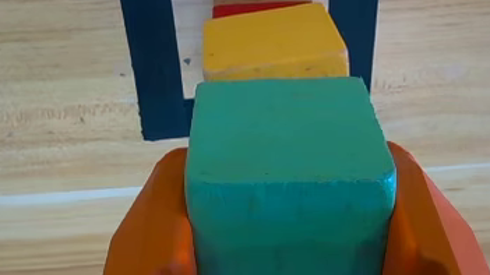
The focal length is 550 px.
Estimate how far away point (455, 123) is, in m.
0.253
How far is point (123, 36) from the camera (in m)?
0.223
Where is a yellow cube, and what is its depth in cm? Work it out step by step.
Position in the image: (291, 42)
Edges: (203, 44), (343, 39)
Apparent size = sqrt((343 - 203)^2 + (44 - 39)^2) = 140 px
Real size: about 4.1 cm
Depth = focal length * real size / apparent size = 550 * 4.1 / 140 = 16.1 cm
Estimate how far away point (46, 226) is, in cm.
27.7
